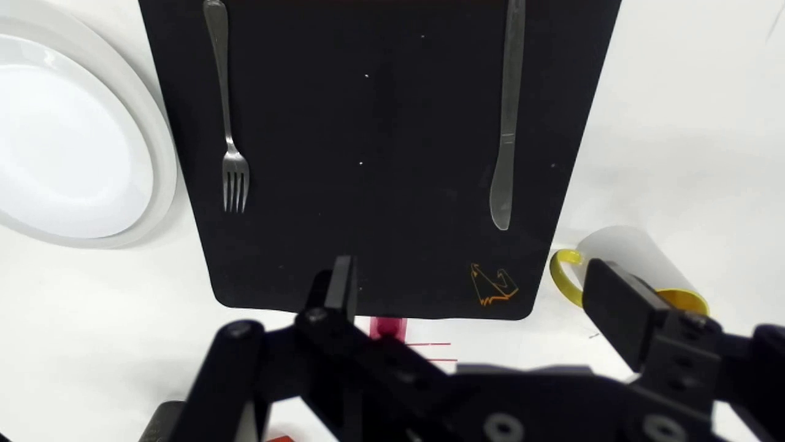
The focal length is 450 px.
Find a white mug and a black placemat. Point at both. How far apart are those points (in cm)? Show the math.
White mug: pixel (619, 251), depth ≈ 43.2 cm
Black placemat: pixel (368, 123), depth ≈ 39.7 cm
Gap across the image ≈ 26.6 cm
Depth gap = 43.2 - 39.7 = 3.5 cm
Straight-line distance = √(gap across the image² + depth gap²) = √(26.6² + 3.5²) = 26.8 cm
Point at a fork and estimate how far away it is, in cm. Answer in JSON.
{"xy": [227, 117], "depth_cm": 39.6}
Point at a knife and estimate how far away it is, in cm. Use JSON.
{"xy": [509, 123], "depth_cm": 39.4}
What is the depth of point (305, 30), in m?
0.357
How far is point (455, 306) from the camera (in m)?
0.518
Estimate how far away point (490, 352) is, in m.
0.560
